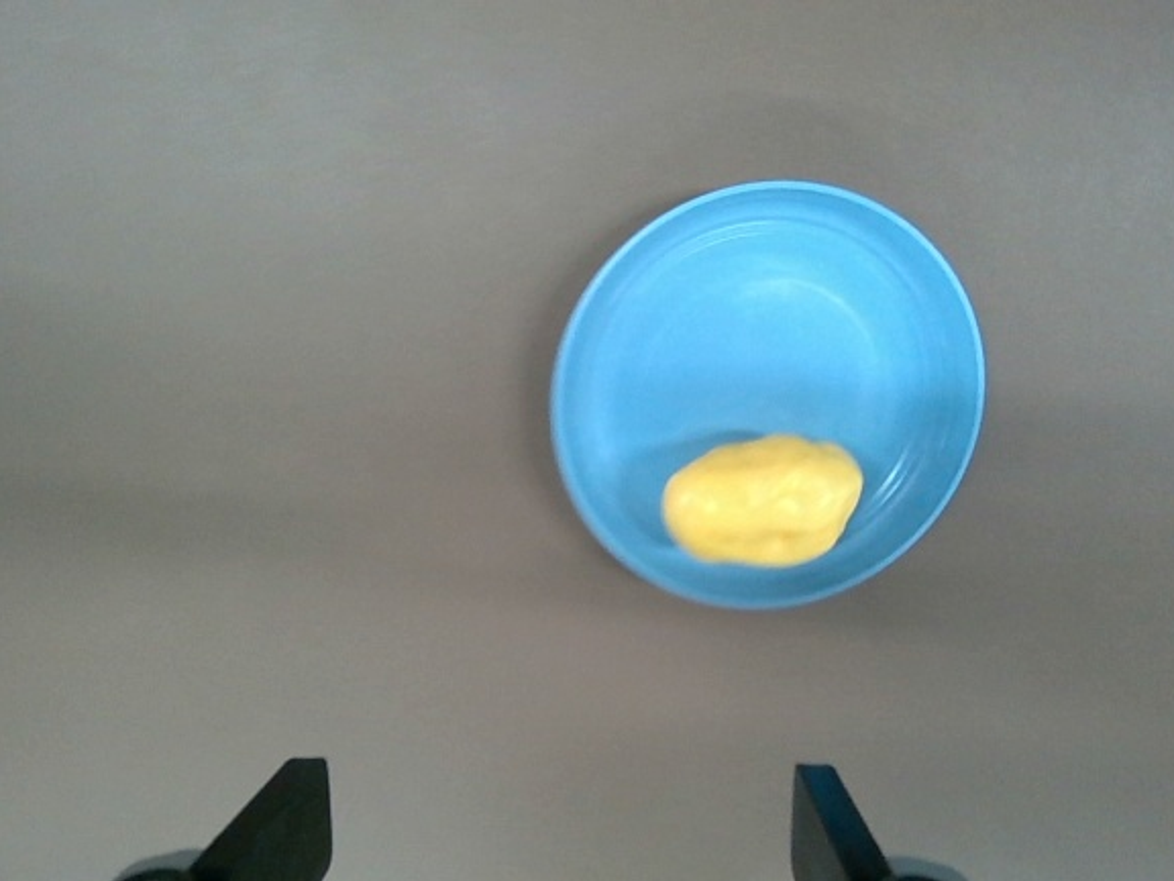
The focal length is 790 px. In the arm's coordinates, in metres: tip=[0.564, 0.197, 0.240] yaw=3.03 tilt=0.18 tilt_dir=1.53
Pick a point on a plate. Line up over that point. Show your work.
Plate: pixel (771, 306)
Where the gripper would land: (586, 483)
Error right in the image ≈ 0.088 m
Error up in the image ≈ 0.079 m
Image right, in the arm's axes = (cos(yaw), sin(yaw)) = (cos(3.03), sin(3.03)) = (-0.994, 0.111)
Image up, in the arm's axes = (-sin(yaw), cos(yaw)) = (-0.111, -0.994)
Move = error right * image right + error up * image up = 0.088 * (-0.994, 0.111) + 0.079 * (-0.111, -0.994) = (-0.096, -0.069) m
Goal = tip + move = (0.564, 0.197) + (-0.096, -0.069) = (0.468, 0.128) m
Distance to move = sqrt((-0.096)^2 + (-0.069)^2) = 0.118 m
Already lined up (within 0.02 m)? 0.118 >= 0.02, so no
